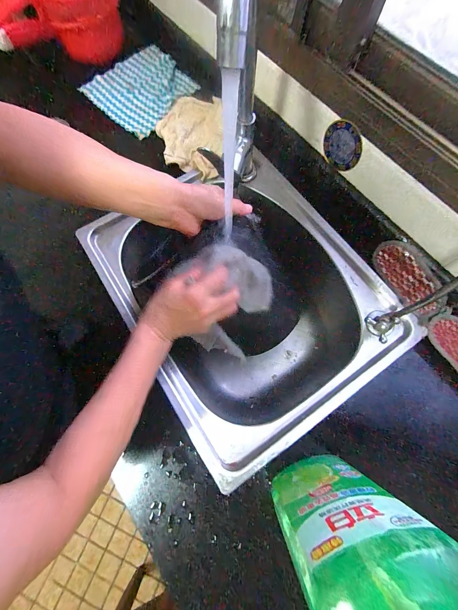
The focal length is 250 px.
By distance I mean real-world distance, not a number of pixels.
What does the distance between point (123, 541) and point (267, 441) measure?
1.001m

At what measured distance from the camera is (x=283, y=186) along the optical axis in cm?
49.0

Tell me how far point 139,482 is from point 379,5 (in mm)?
707

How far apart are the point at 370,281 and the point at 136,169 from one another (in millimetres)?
388

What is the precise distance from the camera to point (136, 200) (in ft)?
0.899

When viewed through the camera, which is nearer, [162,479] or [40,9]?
[162,479]

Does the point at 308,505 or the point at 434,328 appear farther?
the point at 434,328

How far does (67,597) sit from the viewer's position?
859 millimetres

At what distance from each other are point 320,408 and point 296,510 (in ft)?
0.511

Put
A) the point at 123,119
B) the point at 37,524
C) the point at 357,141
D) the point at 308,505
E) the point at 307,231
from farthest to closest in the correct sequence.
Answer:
the point at 123,119, the point at 307,231, the point at 357,141, the point at 308,505, the point at 37,524

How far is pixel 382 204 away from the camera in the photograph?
407 mm

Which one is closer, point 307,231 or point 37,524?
point 37,524

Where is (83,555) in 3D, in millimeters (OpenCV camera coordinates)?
(-532, 921, 905)

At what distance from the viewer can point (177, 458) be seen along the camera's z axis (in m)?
0.354

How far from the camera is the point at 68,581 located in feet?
2.845

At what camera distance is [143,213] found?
0.940ft

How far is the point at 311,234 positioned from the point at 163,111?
1.413 feet

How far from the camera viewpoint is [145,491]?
1.129ft

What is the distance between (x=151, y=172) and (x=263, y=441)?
376mm

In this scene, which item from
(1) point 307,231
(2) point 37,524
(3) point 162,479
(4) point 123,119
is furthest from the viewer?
(4) point 123,119

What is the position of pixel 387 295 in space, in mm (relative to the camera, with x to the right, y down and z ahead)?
(261, -16, 407)

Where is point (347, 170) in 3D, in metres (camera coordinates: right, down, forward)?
(0.204, -0.234, 0.427)

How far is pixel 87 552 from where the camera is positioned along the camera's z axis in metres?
0.911
